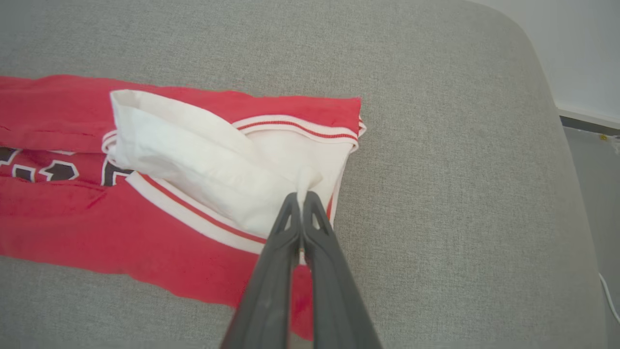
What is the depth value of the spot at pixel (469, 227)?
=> ~8.0 inches
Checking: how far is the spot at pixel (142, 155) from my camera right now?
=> ~5.0 inches
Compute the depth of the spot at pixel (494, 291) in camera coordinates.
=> ~7.6 inches
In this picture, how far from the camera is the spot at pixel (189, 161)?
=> ~4.9 inches
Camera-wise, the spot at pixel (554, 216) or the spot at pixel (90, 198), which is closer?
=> the spot at pixel (90, 198)
